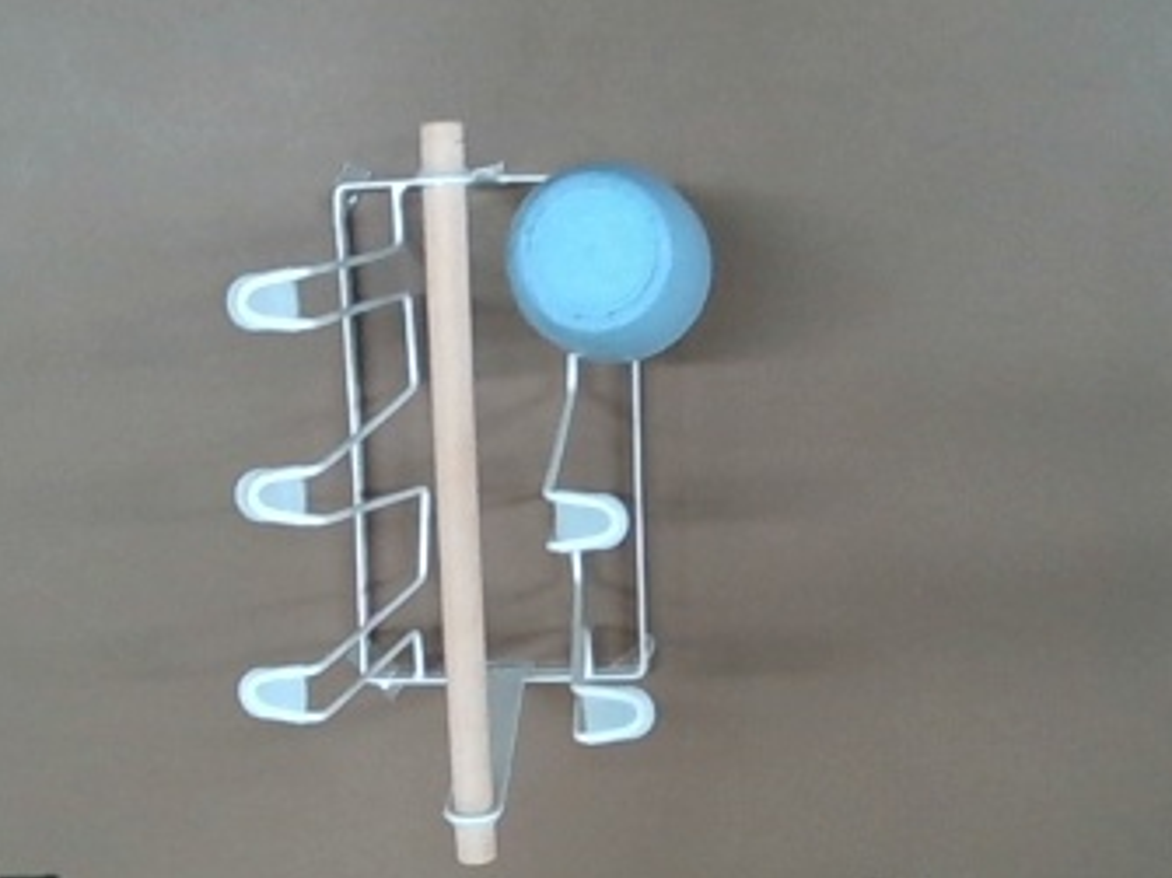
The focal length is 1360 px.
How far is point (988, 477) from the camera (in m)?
0.616
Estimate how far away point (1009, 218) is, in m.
0.596
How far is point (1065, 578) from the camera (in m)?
0.623
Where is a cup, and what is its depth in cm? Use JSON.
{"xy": [606, 260], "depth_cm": 44.6}
